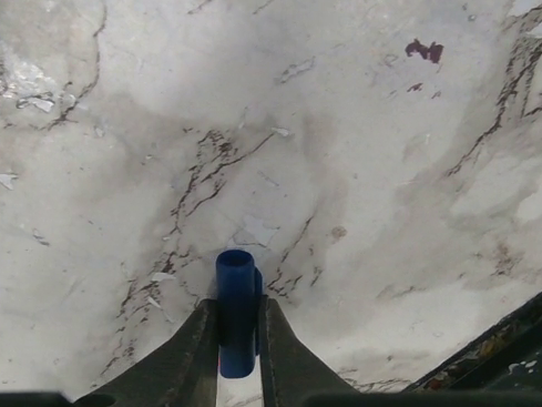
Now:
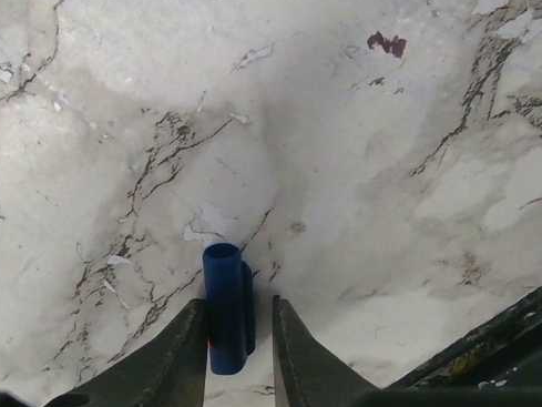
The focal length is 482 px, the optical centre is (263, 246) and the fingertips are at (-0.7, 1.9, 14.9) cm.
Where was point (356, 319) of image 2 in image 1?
[394, 315]
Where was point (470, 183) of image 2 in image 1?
[504, 179]
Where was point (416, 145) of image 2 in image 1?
[452, 146]
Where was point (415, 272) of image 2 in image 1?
[450, 266]
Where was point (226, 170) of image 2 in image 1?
[268, 182]
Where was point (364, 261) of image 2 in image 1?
[401, 259]
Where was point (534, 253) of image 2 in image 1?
out of view
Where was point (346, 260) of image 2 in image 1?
[384, 260]
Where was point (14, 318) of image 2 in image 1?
[61, 340]
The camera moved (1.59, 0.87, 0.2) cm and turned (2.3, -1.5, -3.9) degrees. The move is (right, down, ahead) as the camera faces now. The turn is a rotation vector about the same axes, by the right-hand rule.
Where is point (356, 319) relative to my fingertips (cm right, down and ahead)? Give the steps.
In image 1: (394, 315)
Lens distortion: small
Without the rotation = (394, 315) rotated by (-2.3, 1.5, 3.9) degrees = (403, 345)
Parallax in x = 403 - 356 = 47 px
Pixels from centre = 403 - 263 = 140 px
Depth = (focal length * move right - pixels from centre * move ahead) / parallax = (482 * 1.59 - 140 * 0.2) / 47 = (766.38 - 28) / 47 = 738.38 / 47 = 15.7 cm
Right of the camera = (x - centre x) * depth / focal length = (356 - 263) * 15.7 / 482 = 3.0 cm
Down from the camera = (y - centre y) * depth / focal length = (319 - 246) * 15.7 / 482 = 2.4 cm
From the fingertips = (right, down, depth) - fingertips = (3.0, 2.4, 15.7) - (-0.7, 1.9, 14.9) = (3.7, 0.5, 0.8) cm
Between the fingers? maybe
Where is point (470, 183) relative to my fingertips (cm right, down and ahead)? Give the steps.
In image 1: (504, 179)
Lens distortion: small
Without the rotation = (504, 179) rotated by (-2.3, 1.5, 3.9) degrees = (522, 215)
Parallax in x = 522 - 470 = 52 px
Pixels from centre = 522 - 263 = 259 px
Depth = (focal length * move right - pixels from centre * move ahead) / parallax = (482 * 1.59 - 259 * 0.2) / 52 = (766.38 - 51.8) / 52 = 714.58 / 52 = 13.7 cm
Right of the camera = (x - centre x) * depth / focal length = (470 - 263) * 13.7 / 482 = 5.9 cm
Down from the camera = (y - centre y) * depth / focal length = (183 - 246) * 13.7 / 482 = -1.8 cm
From the fingertips = (right, down, depth) - fingertips = (5.9, -1.8, 13.7) - (-0.7, 1.9, 14.9) = (6.6, -3.7, -1.2) cm
Between the fingers? no
